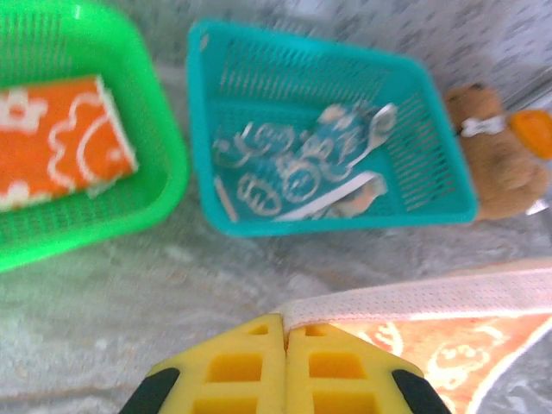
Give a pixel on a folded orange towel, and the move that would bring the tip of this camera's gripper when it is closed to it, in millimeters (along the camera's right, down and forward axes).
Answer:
(60, 138), offset (-235, -109, 264)

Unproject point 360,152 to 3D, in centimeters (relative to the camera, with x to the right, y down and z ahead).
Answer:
(12.0, -8.2, 50.5)

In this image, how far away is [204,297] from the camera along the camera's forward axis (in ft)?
1.228

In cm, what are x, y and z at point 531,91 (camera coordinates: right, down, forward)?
(53.0, -24.4, 70.5)

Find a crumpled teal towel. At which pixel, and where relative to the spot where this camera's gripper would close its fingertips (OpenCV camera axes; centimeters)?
(293, 168), offset (1.5, -8.3, 32.4)

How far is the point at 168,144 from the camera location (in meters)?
0.325

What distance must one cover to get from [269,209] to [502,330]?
1.047 ft

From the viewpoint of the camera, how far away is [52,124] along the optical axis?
0.360 metres

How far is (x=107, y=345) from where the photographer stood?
0.325 meters

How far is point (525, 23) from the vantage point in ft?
1.770

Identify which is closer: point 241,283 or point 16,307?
point 16,307

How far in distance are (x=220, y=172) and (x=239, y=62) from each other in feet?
0.484

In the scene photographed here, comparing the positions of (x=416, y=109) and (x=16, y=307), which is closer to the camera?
(x=16, y=307)

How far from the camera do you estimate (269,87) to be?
18.94 inches

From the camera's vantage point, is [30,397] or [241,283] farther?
[241,283]

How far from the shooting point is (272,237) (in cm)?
43.1

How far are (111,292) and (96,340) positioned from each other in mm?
46

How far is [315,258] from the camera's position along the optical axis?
1.447 feet

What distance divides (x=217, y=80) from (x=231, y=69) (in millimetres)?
23
